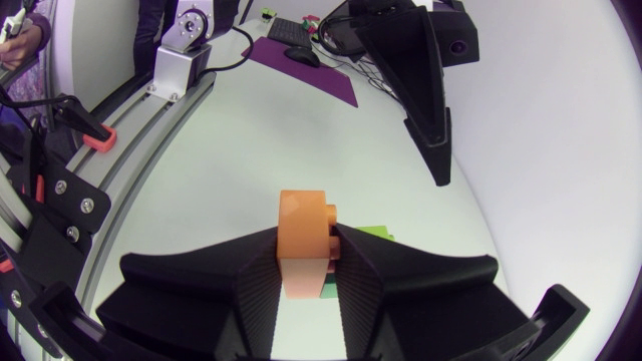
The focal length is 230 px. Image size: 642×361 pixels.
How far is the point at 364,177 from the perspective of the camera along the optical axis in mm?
403

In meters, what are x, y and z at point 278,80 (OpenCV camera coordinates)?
(-0.079, -0.204, 0.496)

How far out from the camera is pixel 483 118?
728mm

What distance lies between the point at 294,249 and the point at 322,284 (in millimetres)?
37

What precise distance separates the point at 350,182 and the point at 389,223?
3.76 inches

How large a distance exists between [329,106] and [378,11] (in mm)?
411

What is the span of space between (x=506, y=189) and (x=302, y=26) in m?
1.099

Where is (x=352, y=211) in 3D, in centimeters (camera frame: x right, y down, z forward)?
(6.0, 6.2, 33.2)

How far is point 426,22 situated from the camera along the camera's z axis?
105mm

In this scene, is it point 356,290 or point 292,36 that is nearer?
point 356,290

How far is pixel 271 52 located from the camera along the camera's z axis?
1.958 feet

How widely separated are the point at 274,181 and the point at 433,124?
22.8 centimetres

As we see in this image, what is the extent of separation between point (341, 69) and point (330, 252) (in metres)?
0.835

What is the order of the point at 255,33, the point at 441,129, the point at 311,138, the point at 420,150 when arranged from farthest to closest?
the point at 255,33
the point at 311,138
the point at 420,150
the point at 441,129

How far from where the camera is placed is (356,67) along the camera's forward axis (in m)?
0.956

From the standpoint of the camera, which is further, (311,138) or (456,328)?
(311,138)

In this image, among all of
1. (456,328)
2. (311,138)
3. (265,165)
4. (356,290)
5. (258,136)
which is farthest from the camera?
(311,138)

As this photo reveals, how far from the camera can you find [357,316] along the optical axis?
64 millimetres

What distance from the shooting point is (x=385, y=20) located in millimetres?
113

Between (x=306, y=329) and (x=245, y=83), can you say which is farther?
(x=245, y=83)

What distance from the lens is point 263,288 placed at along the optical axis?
0.073 m

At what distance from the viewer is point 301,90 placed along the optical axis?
0.515m

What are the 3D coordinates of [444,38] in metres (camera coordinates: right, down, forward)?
(0.111, -0.109, 0.144)
